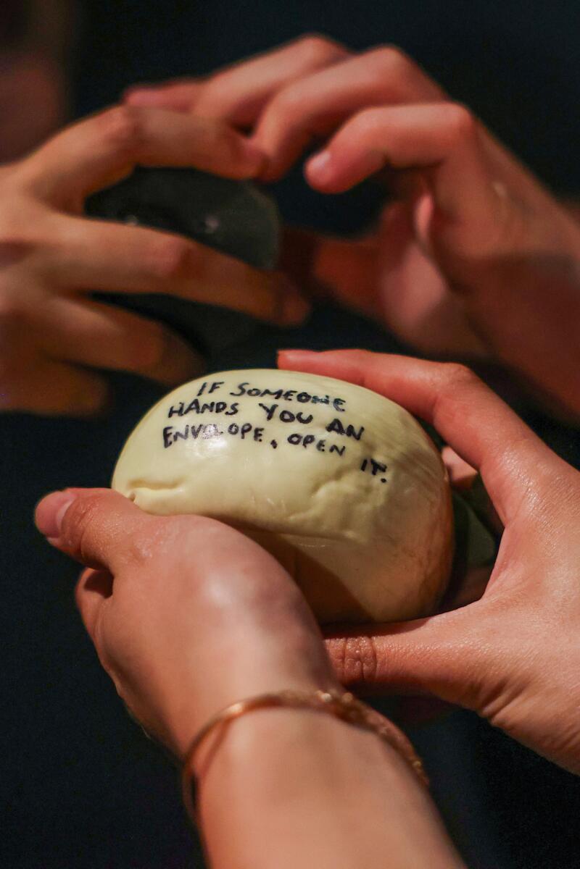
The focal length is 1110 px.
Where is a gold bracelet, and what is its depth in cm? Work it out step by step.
Location: (304, 701)
Edge pixels: (196, 736), (397, 727)
Apparent size = √((397 − 196)² + (736 − 727)²) = 201 px
Physical size ≈ 5.3 cm
Depth = focal length × physical size ÷ apparent size = 1110 × 5.3 ÷ 201 = 29.3 cm
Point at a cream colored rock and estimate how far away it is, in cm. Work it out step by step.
Location: (305, 484)
Edge pixels: (148, 411), (449, 555)
Apparent size = √((449 − 148)² + (555 − 411)²) = 334 px
Physical size ≈ 10.3 cm
Depth = focal length × physical size ÷ apparent size = 1110 × 10.3 ÷ 334 = 34.2 cm
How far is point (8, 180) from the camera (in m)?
0.45
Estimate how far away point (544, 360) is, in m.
0.50
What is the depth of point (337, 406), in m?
0.35
